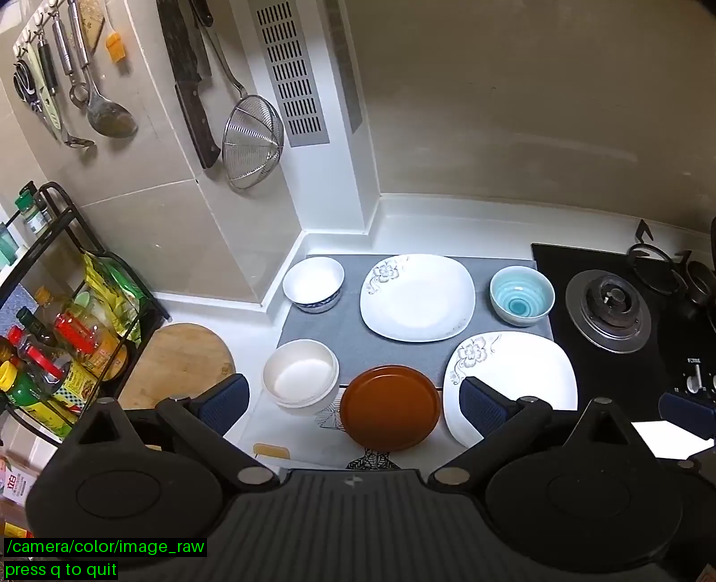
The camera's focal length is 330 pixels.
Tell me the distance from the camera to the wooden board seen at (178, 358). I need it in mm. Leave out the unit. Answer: 618
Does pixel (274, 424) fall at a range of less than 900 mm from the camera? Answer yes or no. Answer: Yes
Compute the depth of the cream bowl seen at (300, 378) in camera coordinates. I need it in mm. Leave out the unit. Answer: 537
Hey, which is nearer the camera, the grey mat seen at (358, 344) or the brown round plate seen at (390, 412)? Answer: brown round plate
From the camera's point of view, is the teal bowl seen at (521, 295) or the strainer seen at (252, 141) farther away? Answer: teal bowl
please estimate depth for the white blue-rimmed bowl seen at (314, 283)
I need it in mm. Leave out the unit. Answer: 626
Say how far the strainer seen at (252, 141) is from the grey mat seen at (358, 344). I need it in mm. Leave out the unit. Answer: 380
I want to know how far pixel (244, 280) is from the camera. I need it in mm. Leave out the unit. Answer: 564
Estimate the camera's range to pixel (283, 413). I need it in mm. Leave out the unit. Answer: 504
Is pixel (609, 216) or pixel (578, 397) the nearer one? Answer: pixel (578, 397)
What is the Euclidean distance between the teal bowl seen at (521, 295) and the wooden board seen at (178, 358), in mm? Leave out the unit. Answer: 685
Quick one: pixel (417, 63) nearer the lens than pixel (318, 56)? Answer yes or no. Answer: No
